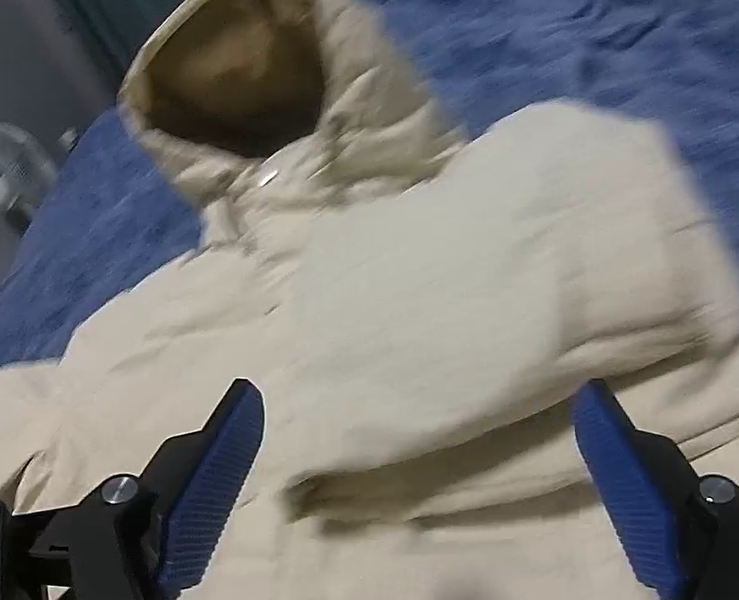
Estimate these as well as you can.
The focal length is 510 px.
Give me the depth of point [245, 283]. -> around 40.8 cm
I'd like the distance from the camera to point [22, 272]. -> around 76.2 cm
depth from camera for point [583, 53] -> around 42.2 cm
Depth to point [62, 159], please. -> around 209.9 cm
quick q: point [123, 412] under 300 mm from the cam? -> no
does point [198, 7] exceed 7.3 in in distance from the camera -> yes
